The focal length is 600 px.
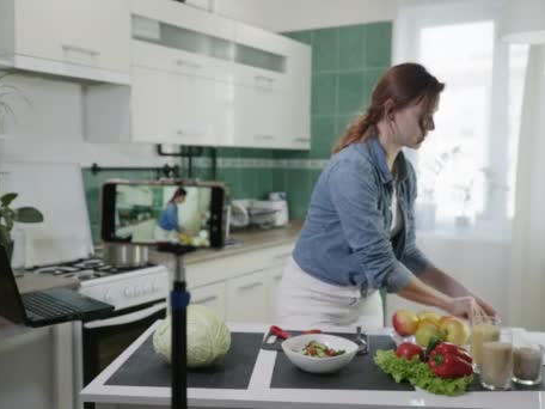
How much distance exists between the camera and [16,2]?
218 centimetres

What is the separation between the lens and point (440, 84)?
1787 millimetres

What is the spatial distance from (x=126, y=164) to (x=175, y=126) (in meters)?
0.35

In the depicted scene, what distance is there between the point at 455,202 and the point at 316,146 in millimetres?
1084

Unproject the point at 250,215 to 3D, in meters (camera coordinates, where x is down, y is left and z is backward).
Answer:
(0.07, 0.14, -3.74)

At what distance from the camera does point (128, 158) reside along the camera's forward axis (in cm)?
310

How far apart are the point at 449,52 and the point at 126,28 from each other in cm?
187

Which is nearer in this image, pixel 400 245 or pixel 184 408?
pixel 184 408

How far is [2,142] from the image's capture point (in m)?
2.52

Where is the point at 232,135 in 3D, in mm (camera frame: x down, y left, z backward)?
(-380, 220, -3352)

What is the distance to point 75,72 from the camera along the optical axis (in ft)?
7.88

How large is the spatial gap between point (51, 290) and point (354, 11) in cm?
271

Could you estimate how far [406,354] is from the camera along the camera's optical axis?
134cm

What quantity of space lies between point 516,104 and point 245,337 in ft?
7.75

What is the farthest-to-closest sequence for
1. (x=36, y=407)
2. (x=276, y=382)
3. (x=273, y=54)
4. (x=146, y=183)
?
(x=273, y=54), (x=36, y=407), (x=276, y=382), (x=146, y=183)

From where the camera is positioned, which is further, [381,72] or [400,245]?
[381,72]

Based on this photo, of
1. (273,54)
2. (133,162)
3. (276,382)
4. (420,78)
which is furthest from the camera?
(273,54)

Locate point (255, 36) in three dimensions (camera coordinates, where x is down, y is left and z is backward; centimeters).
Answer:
(-96, 10, -347)

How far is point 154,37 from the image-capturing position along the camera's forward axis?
2.82 metres

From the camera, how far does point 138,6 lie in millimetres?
2681

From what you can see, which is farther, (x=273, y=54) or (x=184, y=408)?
(x=273, y=54)

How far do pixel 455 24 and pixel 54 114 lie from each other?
7.42 ft

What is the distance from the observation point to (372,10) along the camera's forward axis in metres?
3.84
